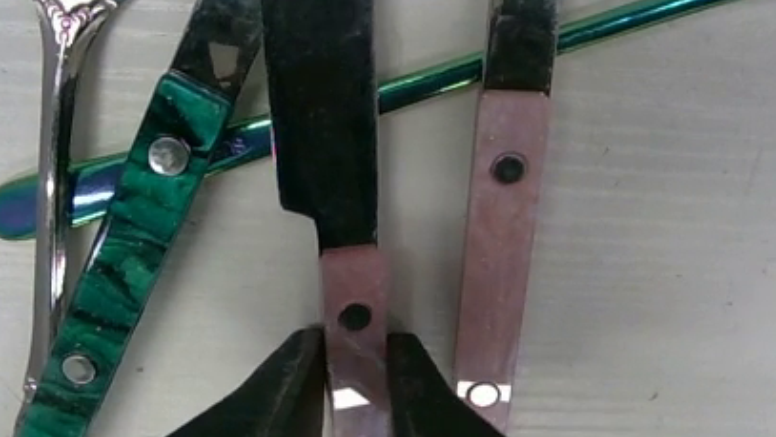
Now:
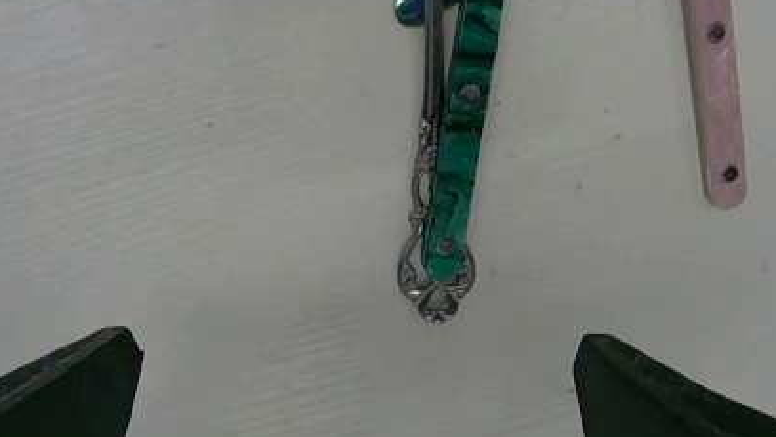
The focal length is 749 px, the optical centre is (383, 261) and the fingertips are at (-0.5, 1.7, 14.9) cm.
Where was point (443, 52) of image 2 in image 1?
[54, 296]
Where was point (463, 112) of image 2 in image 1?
[65, 386]
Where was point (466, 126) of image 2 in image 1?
[65, 405]
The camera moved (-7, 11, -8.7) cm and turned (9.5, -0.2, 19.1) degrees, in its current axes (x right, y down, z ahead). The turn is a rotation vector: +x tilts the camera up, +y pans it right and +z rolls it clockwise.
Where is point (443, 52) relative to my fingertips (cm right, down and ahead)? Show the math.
In image 1: (54, 296)
Lens distortion: small
Corrected for the turn = (54, 296) rotated by (-9.5, 0.2, -19.1) degrees = (97, 530)
Disparity in y = 530 - 52 = 478 px
Pixels from centre = 530 - 261 = 269 px
Depth = (focal length * move down - pixels from centre * move ahead) / disparity = (749 * 11 - 269 * (-8.7)) / 478 = (8239 - (-2340.3)) / 478 = 10579.3 / 478 = 22.1 cm
Right of the camera = (x - centre x) * depth / focal length = (443 - 383) * 22.1 / 749 = 1.8 cm
Down from the camera = (y - centre y) * depth / focal length = (52 - 261) * 22.1 / 749 = -6.2 cm
Offset = (right, down, depth) - fingertips = (1.8, -6.2, 22.1) - (-0.5, 1.7, 14.9) = (2.3, -7.9, 7.2) cm
Would the fingertips close on that exact spot? no
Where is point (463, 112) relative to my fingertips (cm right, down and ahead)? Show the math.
In image 1: (65, 386)
Lens distortion: small
Corrected for the turn = (65, 386) rotated by (-9.5, 0.2, -19.1) degrees = (133, 620)
Disparity in y = 620 - 112 = 508 px
Pixels from centre = 620 - 261 = 359 px
Depth = (focal length * move down - pixels from centre * move ahead) / disparity = (749 * 11 - 359 * (-8.7)) / 508 = (8239 - (-3123.3)) / 508 = 11362.3 / 508 = 22.4 cm
Right of the camera = (x - centre x) * depth / focal length = (463 - 383) * 22.4 / 749 = 2.4 cm
Down from the camera = (y - centre y) * depth / focal length = (112 - 261) * 22.4 / 749 = -4.5 cm
Offset = (right, down, depth) - fingertips = (2.4, -4.5, 22.4) - (-0.5, 1.7, 14.9) = (2.9, -6.2, 7.5) cm
Would the fingertips close on that exact spot? no
